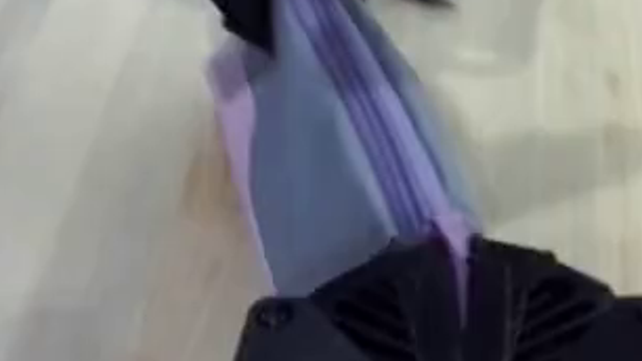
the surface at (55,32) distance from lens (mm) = 405
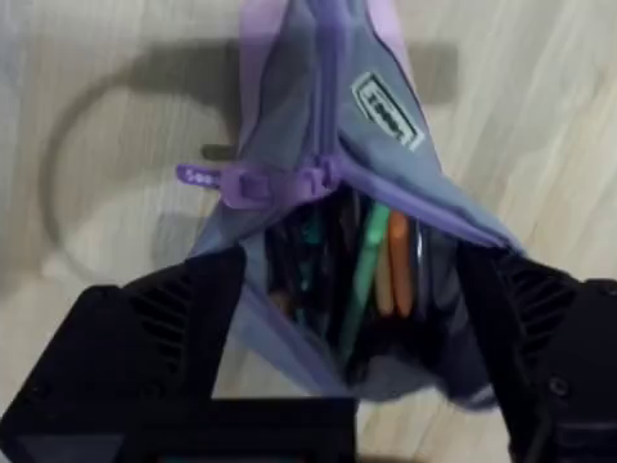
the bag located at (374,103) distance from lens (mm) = 208
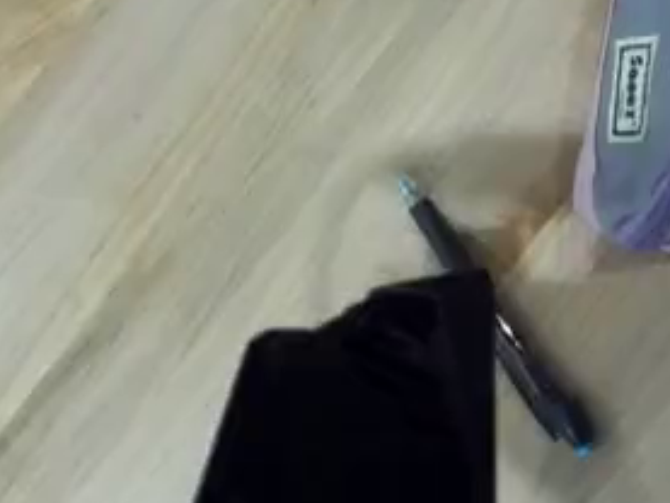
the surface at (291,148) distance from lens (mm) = 410
